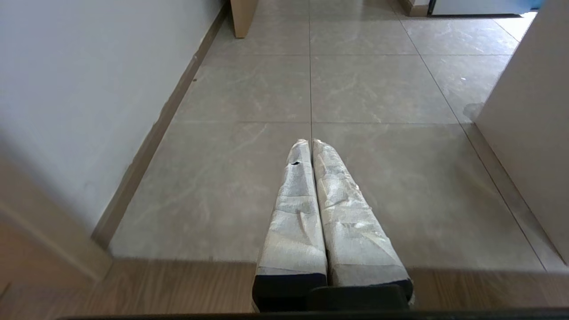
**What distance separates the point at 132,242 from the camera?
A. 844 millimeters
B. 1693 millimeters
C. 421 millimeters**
A

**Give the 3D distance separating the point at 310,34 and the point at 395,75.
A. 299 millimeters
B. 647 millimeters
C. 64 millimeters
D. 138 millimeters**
B

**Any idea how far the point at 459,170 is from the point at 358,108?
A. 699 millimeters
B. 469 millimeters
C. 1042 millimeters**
B

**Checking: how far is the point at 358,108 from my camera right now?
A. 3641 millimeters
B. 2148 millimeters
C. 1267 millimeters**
C

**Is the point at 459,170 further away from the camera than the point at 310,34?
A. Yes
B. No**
B

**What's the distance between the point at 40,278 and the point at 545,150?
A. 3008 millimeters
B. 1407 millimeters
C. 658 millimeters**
B

